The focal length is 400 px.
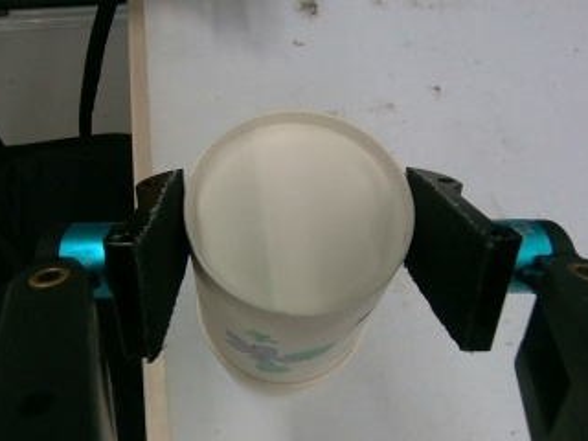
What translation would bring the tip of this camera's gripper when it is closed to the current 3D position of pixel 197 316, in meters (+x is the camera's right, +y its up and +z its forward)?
(-0.065, -0.058, 0.152)

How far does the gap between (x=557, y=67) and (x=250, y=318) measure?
0.431 m

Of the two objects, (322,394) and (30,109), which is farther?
(30,109)

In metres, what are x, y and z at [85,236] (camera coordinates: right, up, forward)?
(-0.044, -0.003, 0.081)

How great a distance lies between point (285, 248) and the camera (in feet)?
0.314

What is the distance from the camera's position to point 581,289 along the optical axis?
0.070 meters

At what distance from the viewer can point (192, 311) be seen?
26.5cm

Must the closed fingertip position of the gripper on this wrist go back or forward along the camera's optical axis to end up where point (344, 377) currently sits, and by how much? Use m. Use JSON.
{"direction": "forward", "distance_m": 0.142}

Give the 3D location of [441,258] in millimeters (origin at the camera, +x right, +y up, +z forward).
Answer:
(33, -9, 93)

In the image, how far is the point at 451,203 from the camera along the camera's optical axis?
3.53 inches

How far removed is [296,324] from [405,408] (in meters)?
0.196

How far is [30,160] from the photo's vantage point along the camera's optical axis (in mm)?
423

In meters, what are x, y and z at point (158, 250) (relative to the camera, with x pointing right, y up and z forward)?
(-0.029, -0.007, 0.085)

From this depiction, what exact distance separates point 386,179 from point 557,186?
296mm

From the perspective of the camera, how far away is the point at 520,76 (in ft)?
1.267

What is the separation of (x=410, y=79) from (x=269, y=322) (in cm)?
34.0

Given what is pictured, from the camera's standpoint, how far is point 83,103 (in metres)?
0.534

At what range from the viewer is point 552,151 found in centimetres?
34.9

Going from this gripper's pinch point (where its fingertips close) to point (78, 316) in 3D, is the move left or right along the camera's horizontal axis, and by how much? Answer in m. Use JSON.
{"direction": "left", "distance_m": 0.034}

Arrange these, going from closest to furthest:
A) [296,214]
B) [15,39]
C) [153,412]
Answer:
[296,214] → [153,412] → [15,39]

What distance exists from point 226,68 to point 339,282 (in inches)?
12.72

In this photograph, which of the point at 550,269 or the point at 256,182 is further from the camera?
the point at 256,182

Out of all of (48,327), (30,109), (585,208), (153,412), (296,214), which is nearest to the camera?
(48,327)

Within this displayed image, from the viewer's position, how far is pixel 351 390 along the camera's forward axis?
25.2 centimetres

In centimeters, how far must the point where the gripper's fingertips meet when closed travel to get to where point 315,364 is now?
3.8

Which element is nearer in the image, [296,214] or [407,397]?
[296,214]

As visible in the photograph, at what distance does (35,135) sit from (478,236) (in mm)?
1300
